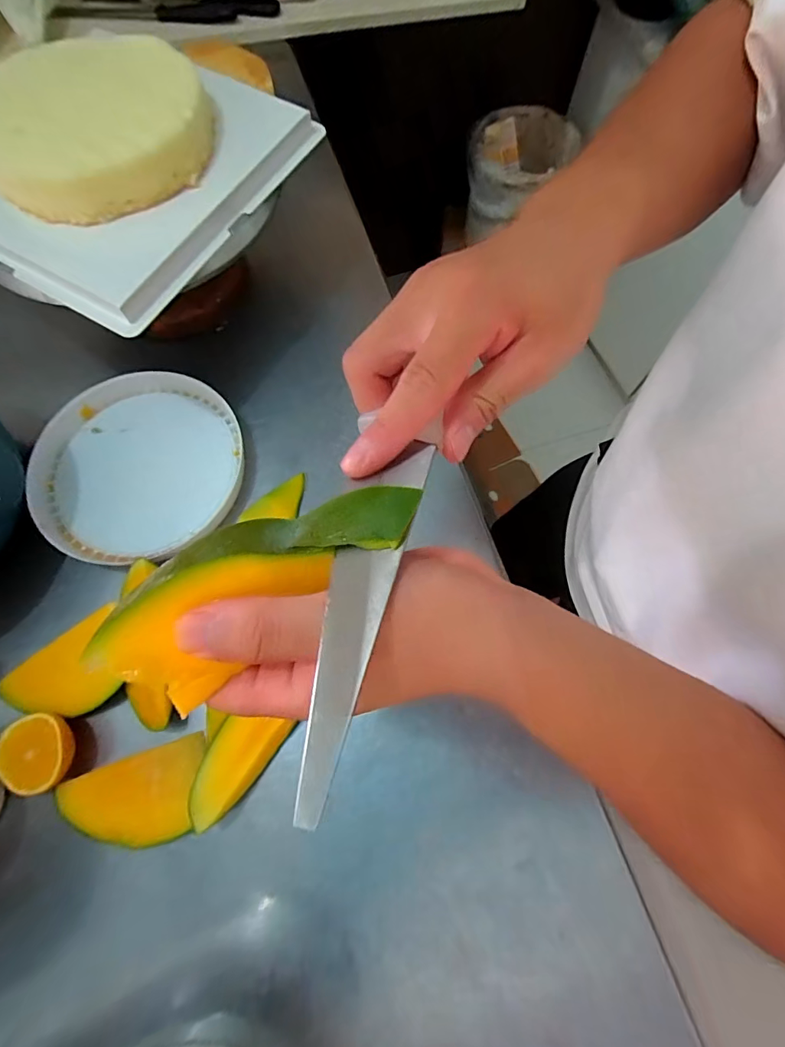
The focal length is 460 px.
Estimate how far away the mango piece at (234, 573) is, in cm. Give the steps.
Opposite edges: (133, 686), (385, 486)
Physical span ≈ 10.8 cm
Span in pixels = √((385 − 133)² + (686 − 486)²) = 322 px
Distance = focal length × physical span / span in pixels = 460 × 10.8 / 322 = 15.4 cm
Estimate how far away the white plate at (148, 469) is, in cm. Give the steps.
Opposite edges: (27, 469), (245, 469)
Physical span ≈ 21.9 cm
Span in pixels = 245 − 27 = 218 px
Distance = focal length × physical span / span in pixels = 460 × 21.9 / 218 = 46.2 cm
